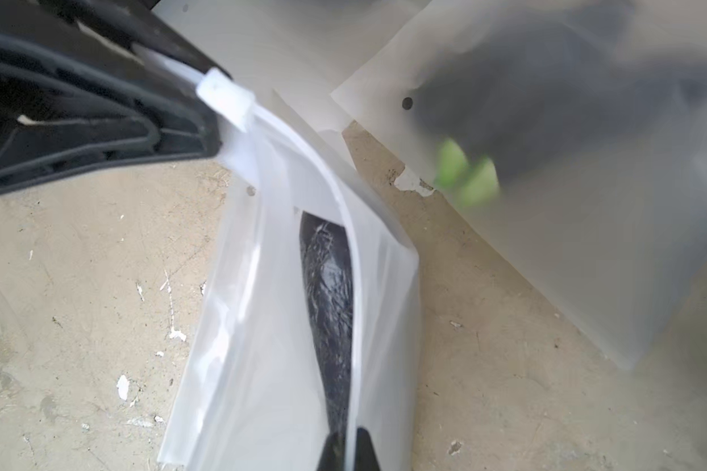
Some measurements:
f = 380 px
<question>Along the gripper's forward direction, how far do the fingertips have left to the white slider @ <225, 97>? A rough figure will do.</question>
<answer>0.03 m.</answer>
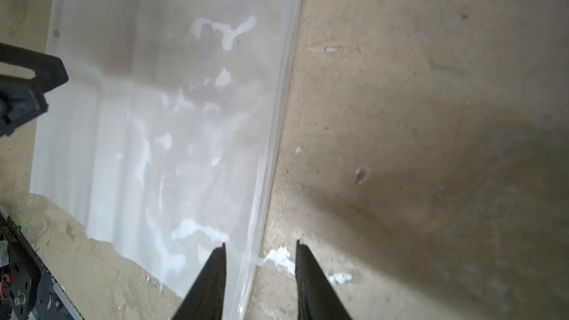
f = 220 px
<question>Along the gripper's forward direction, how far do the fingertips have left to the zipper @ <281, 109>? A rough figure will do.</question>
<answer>0.07 m.</answer>
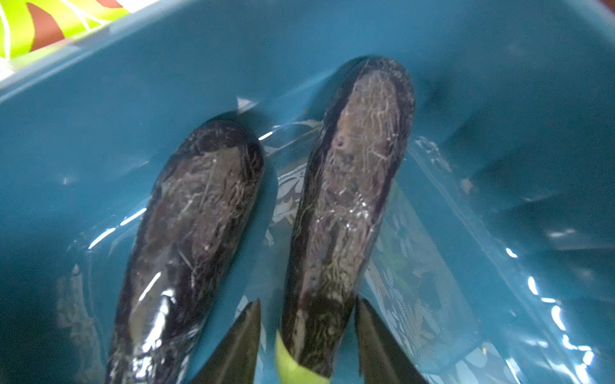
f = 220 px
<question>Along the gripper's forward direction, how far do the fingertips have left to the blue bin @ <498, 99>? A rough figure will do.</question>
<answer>0.03 m.</answer>
